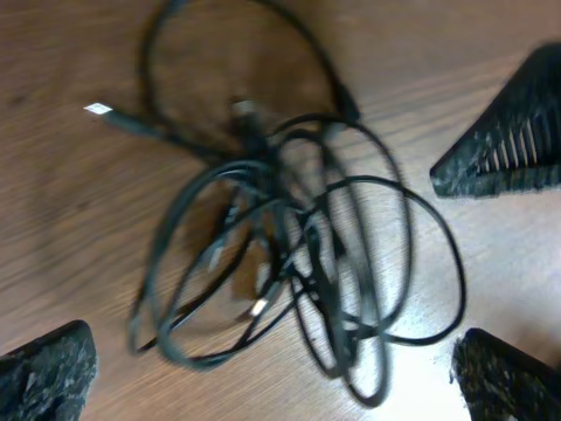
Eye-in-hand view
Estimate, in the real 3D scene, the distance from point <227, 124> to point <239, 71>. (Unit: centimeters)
2.7
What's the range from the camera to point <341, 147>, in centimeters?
22.6
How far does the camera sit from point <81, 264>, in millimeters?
174
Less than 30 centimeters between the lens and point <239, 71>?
yes
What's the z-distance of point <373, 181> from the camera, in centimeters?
24.1
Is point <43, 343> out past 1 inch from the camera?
yes
